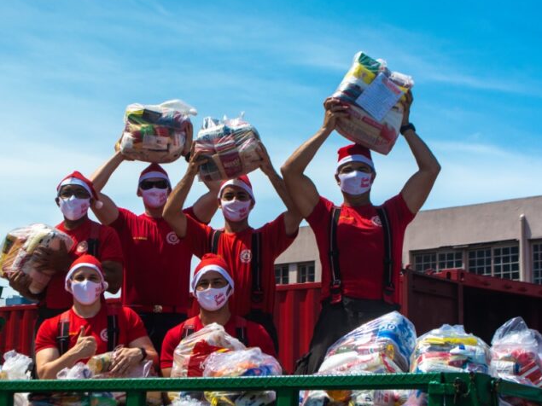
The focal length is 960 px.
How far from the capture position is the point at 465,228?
83.8 ft

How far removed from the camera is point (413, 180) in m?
5.67

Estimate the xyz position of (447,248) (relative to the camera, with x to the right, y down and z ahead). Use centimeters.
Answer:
(469, 122, 2578)

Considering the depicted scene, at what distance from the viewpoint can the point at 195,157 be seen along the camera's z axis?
210 inches

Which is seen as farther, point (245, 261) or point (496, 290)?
point (496, 290)

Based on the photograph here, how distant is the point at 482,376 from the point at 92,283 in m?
2.65

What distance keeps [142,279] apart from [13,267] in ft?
2.80

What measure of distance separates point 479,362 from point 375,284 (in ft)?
6.14

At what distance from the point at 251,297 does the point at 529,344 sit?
2125 mm

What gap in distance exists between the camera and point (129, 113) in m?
5.77

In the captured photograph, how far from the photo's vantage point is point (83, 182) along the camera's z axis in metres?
5.85

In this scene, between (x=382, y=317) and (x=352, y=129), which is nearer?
(x=382, y=317)

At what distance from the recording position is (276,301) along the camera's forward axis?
33.1 ft

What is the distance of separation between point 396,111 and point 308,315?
4814 millimetres

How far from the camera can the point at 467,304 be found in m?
10.2

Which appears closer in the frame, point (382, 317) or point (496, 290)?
point (382, 317)

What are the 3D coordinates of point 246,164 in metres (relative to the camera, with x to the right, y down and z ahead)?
(-0.14, -0.21, 5.29)

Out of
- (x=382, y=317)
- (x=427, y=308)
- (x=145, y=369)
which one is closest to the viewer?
(x=382, y=317)

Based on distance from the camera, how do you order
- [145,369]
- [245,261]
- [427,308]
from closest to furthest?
[145,369] → [245,261] → [427,308]

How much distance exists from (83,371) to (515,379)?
1902 millimetres

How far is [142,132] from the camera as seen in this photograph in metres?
5.70

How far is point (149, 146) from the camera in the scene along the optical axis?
5718 millimetres

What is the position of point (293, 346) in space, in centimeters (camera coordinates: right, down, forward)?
(23, 148, 991)
